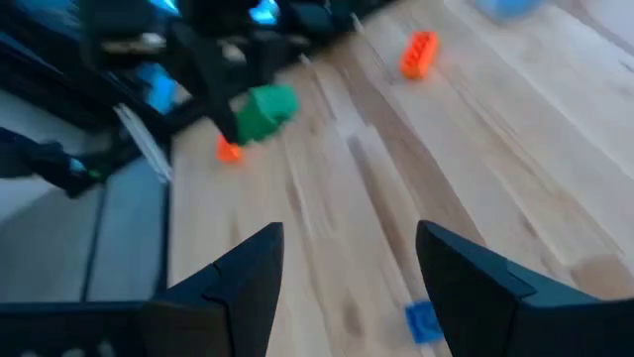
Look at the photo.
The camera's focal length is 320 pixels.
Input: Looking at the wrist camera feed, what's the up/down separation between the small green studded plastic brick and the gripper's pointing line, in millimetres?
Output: up 23mm
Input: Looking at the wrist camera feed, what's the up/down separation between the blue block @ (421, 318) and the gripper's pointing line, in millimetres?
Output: down 160mm
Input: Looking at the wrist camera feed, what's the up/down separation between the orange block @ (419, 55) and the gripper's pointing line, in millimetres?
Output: up 61mm
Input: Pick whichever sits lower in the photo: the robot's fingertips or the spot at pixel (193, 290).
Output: the spot at pixel (193, 290)
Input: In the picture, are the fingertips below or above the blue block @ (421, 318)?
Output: above
